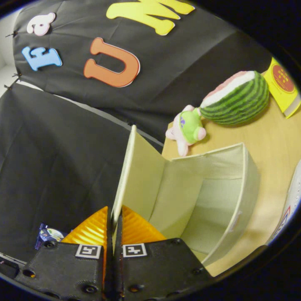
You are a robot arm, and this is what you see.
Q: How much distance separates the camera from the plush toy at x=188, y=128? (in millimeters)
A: 484
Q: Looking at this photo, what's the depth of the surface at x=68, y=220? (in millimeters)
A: 674
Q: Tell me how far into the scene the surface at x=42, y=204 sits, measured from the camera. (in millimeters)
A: 599
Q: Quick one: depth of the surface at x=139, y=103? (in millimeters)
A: 750
